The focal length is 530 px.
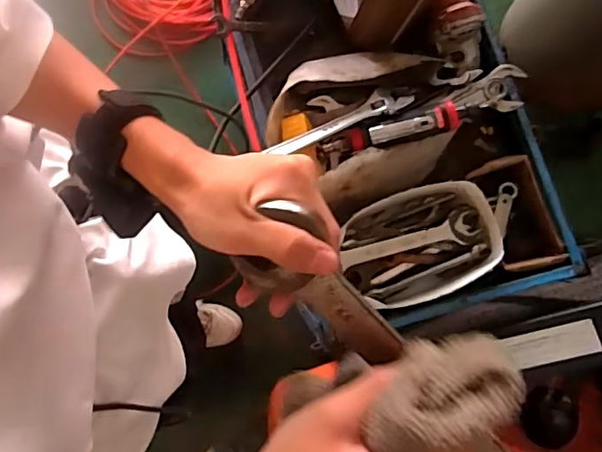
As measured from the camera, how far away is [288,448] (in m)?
0.292

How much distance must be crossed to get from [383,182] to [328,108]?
13.2cm

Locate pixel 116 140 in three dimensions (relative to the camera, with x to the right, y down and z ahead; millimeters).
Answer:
(-118, -55, 320)

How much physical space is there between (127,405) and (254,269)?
0.803ft

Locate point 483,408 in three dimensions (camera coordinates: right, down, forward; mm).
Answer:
(83, 83, 266)

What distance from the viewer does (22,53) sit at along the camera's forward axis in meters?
0.306

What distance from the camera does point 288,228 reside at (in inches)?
10.99

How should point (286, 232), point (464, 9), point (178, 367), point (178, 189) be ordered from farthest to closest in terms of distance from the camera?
point (464, 9) → point (178, 367) → point (178, 189) → point (286, 232)

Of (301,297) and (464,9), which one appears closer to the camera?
(301,297)

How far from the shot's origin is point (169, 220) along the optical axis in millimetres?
549

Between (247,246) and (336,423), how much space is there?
0.333 feet

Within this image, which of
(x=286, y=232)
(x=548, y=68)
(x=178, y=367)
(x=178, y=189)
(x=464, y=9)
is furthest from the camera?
(x=548, y=68)

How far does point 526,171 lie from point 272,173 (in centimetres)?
55.6

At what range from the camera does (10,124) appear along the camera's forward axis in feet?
1.261

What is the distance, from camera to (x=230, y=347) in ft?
4.647

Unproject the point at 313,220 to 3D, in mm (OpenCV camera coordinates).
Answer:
(5, -5, 282)

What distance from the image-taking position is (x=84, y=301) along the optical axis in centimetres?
40.6

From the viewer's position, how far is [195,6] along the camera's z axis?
1436 mm

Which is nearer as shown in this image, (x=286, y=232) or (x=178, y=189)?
(x=286, y=232)

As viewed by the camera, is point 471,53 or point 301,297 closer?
point 301,297

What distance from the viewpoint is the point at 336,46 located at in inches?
29.69

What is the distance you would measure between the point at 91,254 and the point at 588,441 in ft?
2.953

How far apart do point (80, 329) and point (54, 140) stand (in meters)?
0.192
